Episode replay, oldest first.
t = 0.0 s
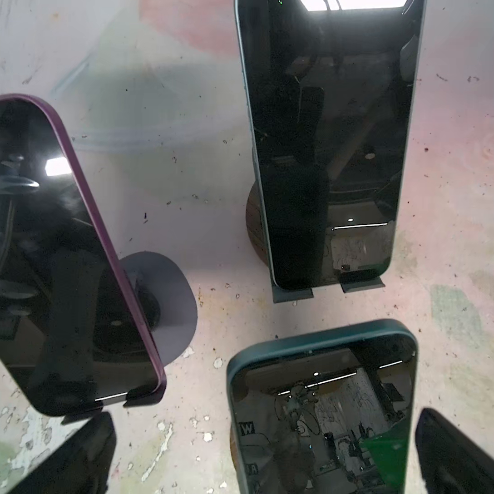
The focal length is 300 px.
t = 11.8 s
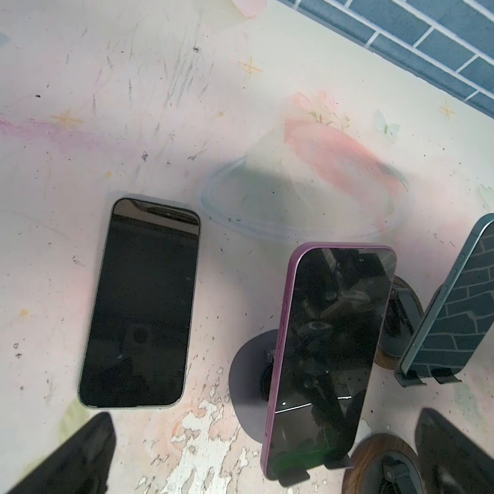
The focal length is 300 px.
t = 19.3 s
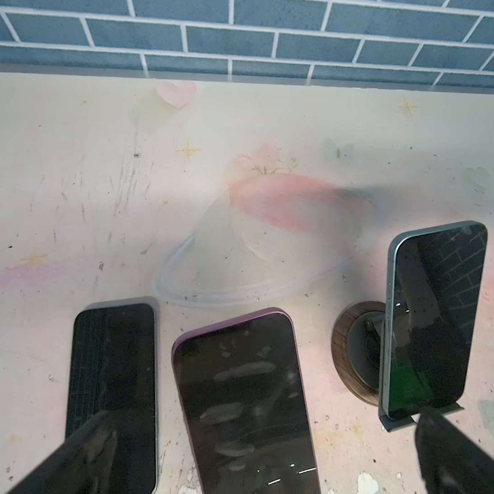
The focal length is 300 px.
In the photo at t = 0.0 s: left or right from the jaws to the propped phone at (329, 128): Right.
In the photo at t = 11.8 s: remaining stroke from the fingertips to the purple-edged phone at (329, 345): 75 millimetres.
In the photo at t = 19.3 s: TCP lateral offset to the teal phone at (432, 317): Right: 126 millimetres.
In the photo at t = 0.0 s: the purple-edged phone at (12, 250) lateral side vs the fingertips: Left.
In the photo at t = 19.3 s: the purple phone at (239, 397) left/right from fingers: Left: 12 millimetres.
